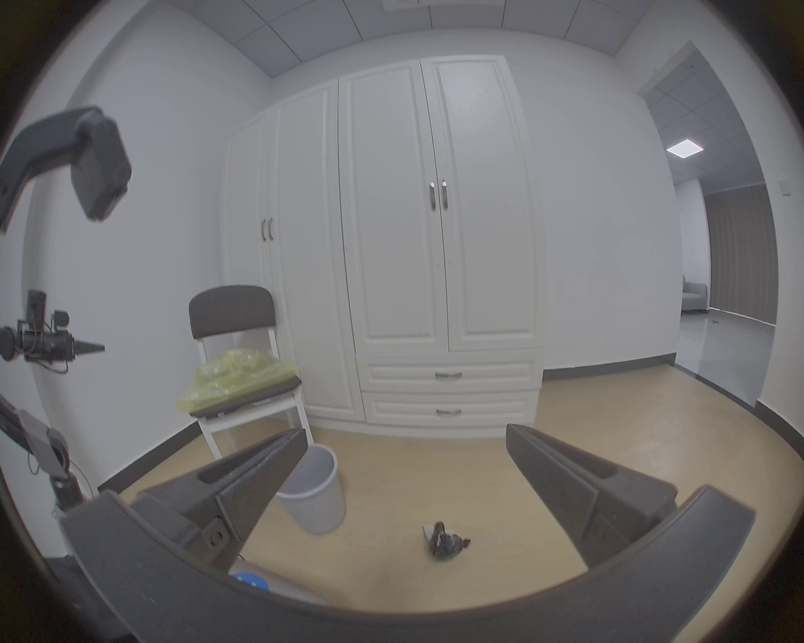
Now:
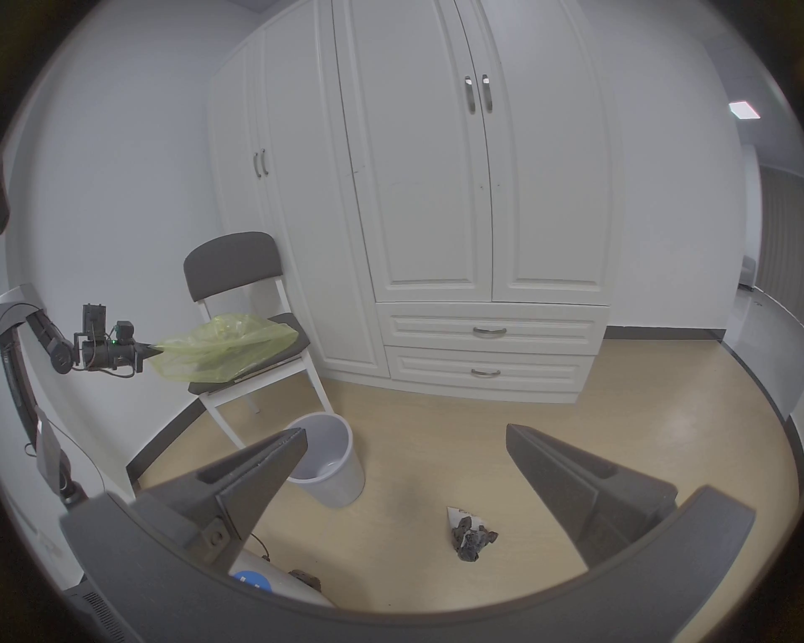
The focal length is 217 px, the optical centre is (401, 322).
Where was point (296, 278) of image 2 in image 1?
[287, 330]
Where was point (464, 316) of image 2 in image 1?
[427, 364]
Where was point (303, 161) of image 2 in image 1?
[304, 234]
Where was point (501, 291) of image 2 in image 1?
[455, 343]
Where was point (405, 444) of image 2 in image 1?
[381, 478]
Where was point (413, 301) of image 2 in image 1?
[386, 353]
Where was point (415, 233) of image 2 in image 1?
[389, 299]
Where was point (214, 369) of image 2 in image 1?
[217, 396]
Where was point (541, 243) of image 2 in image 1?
[483, 304]
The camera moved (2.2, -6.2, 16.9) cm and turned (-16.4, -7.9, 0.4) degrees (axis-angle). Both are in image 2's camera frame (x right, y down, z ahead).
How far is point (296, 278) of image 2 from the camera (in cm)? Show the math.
Match in image 1: (287, 330)
Lens distortion: too large to triangulate
Estimated depth ≈ 84.7 cm
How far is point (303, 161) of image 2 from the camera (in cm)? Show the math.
Match in image 1: (304, 234)
Lens distortion: too large to triangulate
Estimated depth ≈ 60.1 cm
